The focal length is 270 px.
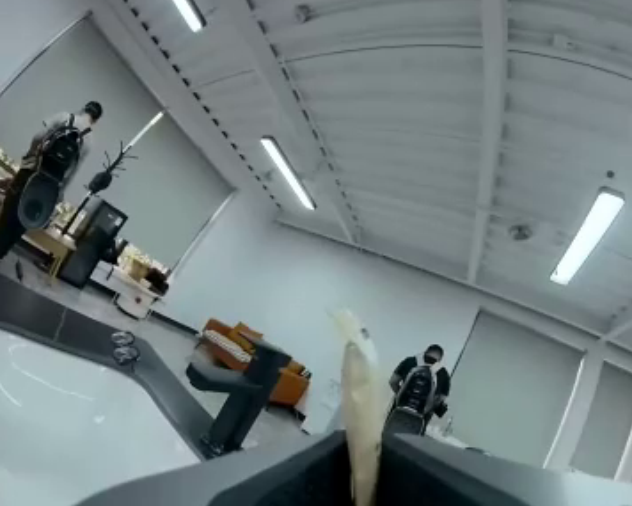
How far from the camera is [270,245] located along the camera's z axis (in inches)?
196.31

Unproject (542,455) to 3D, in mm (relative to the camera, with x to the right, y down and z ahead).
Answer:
(2576, 2256, 1835)

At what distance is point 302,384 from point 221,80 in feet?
12.64

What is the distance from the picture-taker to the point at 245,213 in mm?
4842

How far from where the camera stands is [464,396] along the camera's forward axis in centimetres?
258.2

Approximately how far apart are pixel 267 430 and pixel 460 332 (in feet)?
8.40

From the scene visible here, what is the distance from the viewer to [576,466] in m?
1.55

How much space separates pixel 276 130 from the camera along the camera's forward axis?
3.31 m

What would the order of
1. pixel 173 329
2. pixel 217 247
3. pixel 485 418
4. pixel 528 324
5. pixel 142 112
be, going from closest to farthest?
pixel 485 418 → pixel 528 324 → pixel 142 112 → pixel 173 329 → pixel 217 247

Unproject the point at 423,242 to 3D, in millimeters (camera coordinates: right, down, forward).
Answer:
(1416, -176, 3415)

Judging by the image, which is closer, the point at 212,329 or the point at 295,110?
the point at 295,110

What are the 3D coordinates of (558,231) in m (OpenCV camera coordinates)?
(1.933, -0.268, 1.680)

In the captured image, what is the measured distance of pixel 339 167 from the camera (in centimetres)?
319.5

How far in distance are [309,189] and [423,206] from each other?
1730 mm

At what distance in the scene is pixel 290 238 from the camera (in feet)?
16.11

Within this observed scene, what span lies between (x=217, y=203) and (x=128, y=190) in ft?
4.68

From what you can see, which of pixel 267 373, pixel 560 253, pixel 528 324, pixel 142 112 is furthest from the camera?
pixel 142 112

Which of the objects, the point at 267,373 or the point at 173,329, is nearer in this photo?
the point at 267,373

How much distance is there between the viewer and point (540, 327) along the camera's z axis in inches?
101.99

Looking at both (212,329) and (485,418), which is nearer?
(485,418)

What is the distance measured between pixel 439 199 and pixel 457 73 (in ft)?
4.33

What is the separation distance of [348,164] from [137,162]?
285.2 centimetres

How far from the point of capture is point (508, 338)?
8.978 ft
